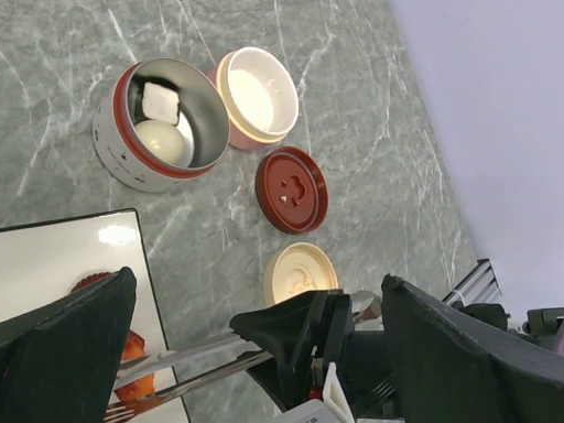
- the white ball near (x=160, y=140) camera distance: 16.0 inches
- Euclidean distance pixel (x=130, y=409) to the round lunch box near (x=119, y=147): 9.0 inches
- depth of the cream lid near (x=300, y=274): 22.0 inches
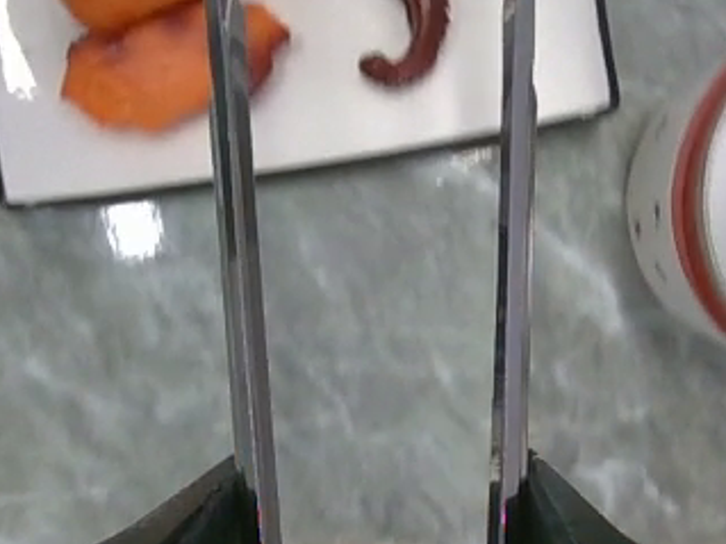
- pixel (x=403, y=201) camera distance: 13.3 inches
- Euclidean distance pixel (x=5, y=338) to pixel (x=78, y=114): 3.6 inches
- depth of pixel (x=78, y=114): 12.5 inches
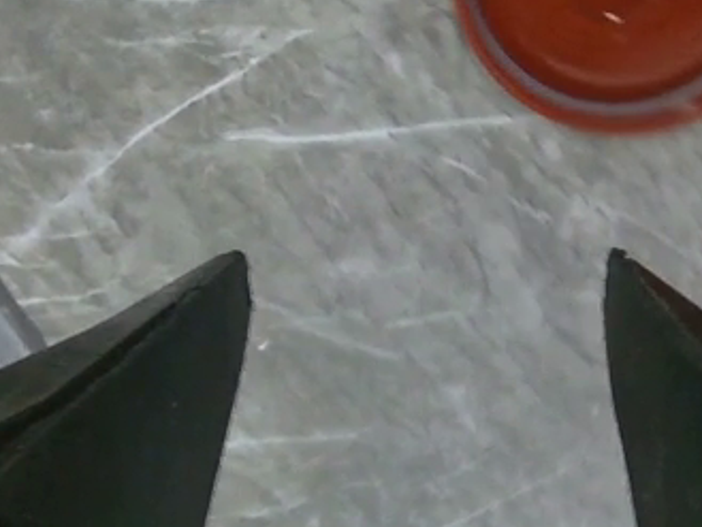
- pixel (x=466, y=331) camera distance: 12.8 inches
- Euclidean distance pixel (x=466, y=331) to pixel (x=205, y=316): 8.2 inches
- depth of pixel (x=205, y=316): 5.1 inches
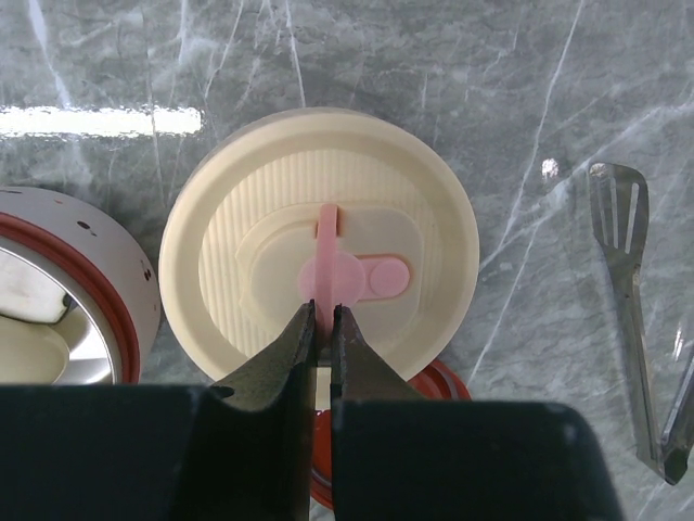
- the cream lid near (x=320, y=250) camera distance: 5.7 inches
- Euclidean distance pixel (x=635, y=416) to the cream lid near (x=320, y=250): 13.0 inches
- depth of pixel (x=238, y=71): 8.0 inches
